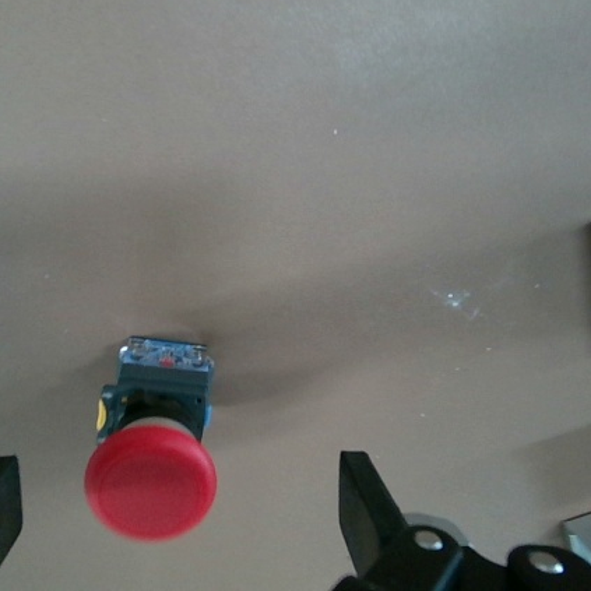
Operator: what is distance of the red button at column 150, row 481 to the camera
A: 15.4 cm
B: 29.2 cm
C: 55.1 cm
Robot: A
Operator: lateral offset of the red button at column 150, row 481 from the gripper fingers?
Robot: left by 0.9 cm
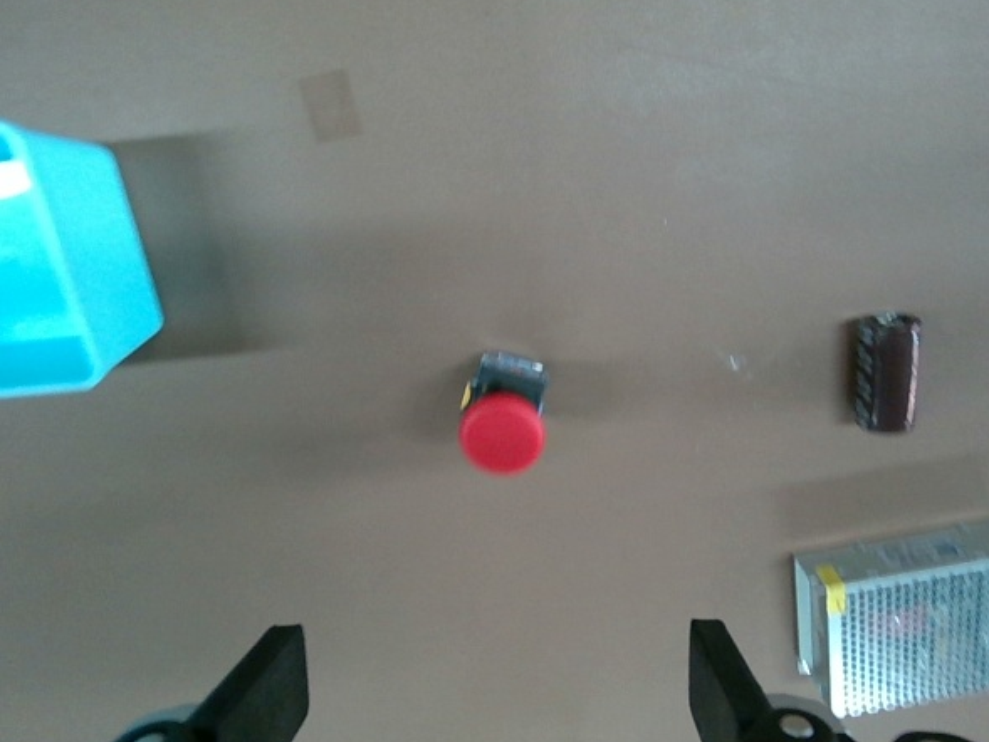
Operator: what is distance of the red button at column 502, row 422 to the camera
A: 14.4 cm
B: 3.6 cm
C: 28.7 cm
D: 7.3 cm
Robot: C
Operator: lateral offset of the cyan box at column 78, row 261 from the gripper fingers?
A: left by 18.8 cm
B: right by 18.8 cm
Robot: A
